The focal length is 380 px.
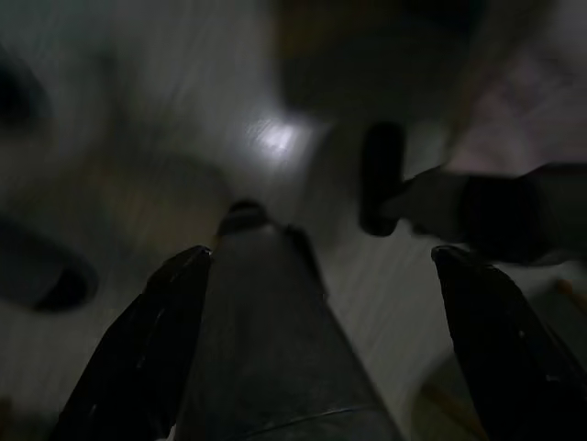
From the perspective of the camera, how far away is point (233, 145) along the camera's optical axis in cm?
56.8

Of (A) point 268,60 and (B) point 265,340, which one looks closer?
(B) point 265,340

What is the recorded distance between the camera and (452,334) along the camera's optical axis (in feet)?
0.322

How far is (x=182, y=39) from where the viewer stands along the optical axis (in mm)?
502

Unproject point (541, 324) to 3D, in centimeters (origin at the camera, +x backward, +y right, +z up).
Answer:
(-7.3, 4.8, -2.1)

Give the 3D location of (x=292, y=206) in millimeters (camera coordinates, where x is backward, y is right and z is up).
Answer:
(-616, -7, 22)

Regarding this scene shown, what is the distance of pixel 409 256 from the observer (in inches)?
27.11

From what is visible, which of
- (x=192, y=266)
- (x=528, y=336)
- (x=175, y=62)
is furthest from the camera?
(x=175, y=62)

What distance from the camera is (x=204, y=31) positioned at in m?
0.504

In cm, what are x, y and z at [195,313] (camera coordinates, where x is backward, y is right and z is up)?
(-9.9, -2.7, -2.5)

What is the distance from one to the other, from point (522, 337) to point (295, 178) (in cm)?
54.5

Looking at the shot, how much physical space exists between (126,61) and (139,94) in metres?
0.044

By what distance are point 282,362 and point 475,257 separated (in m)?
0.071

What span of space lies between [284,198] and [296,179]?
3.7cm

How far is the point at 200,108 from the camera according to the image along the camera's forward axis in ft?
1.768

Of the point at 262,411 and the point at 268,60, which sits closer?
the point at 262,411

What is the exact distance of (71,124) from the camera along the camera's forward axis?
511mm

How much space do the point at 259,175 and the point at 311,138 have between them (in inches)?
3.98

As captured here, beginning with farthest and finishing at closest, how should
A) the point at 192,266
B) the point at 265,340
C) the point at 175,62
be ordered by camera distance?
the point at 175,62, the point at 265,340, the point at 192,266

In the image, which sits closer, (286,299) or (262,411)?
(262,411)

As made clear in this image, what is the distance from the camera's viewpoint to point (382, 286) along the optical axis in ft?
2.284

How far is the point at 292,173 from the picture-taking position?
60.2 centimetres

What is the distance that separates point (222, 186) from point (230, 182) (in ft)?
0.048
